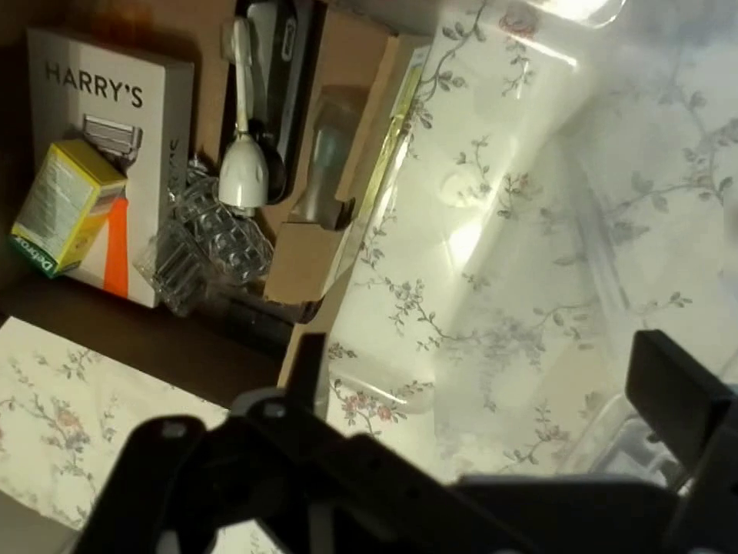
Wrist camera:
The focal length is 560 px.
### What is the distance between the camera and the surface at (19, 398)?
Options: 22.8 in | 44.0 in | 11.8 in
22.8 in

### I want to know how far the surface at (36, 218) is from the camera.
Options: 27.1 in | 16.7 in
16.7 in

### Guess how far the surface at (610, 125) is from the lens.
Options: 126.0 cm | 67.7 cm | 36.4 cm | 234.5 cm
36.4 cm

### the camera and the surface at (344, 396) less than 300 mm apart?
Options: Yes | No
No

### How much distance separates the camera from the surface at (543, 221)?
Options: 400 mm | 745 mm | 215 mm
400 mm

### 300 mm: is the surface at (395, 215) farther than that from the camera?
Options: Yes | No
Yes

